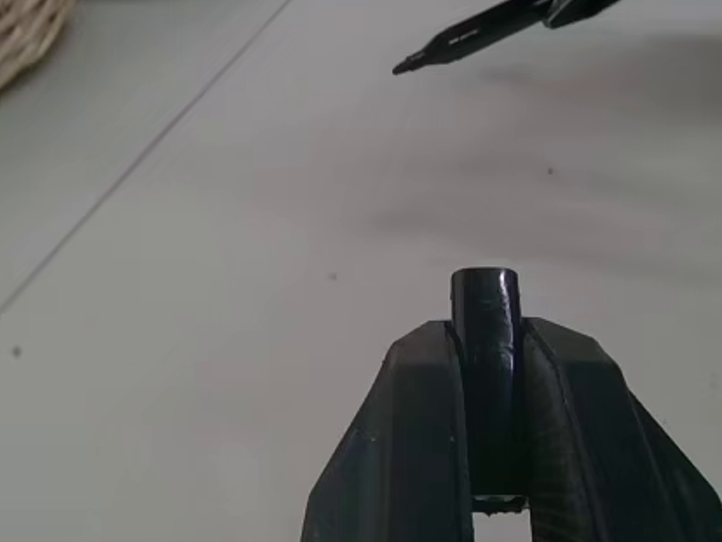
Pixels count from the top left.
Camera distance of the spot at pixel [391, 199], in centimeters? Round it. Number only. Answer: 26
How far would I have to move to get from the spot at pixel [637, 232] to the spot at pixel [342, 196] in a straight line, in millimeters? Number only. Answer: 108
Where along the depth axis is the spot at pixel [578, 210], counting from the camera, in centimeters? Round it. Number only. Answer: 24
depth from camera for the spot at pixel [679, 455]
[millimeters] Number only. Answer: 65
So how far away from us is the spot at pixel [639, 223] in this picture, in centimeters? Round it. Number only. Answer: 23
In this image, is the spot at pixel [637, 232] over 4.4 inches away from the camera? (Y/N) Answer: Y
